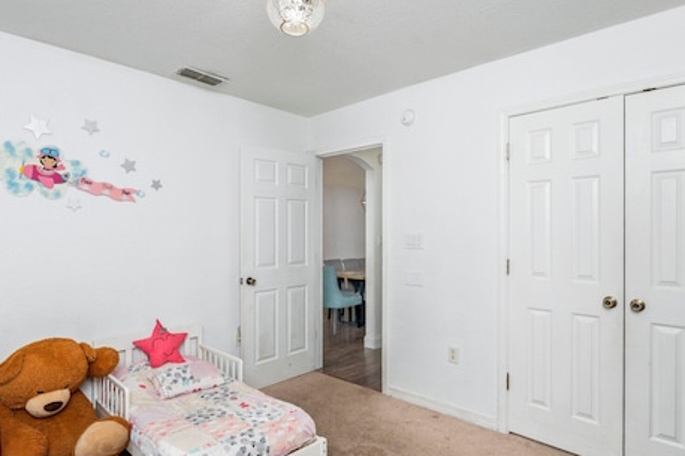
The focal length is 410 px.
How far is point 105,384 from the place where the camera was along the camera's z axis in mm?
2450

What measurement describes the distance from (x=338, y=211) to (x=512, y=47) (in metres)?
4.68

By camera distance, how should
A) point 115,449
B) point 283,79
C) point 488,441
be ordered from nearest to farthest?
point 115,449, point 488,441, point 283,79

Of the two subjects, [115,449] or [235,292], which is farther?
[235,292]

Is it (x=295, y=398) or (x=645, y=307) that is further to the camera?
(x=295, y=398)

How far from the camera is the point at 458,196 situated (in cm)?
296

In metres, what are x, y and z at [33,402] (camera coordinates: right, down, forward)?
(-1.60, 0.91, 2.08)

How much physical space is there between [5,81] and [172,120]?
99cm

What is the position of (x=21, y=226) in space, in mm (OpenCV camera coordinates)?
(-1872, -7, 2363)

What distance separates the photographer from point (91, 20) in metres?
2.20

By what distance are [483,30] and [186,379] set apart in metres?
2.68

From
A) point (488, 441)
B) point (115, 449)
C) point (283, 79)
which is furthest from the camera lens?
point (283, 79)

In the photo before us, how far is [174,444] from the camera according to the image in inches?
71.5

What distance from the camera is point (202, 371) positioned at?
260 centimetres

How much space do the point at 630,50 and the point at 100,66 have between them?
317cm

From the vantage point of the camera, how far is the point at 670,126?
7.16 feet

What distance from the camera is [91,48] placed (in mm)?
2537

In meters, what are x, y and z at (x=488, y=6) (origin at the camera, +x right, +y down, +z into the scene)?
(0.73, -1.11, 2.13)

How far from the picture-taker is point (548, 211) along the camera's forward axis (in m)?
2.56

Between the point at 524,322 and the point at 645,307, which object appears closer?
the point at 645,307

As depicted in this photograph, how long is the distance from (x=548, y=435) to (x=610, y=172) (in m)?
1.61

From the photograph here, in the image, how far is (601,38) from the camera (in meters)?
2.39

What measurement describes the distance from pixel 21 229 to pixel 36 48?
3.53ft
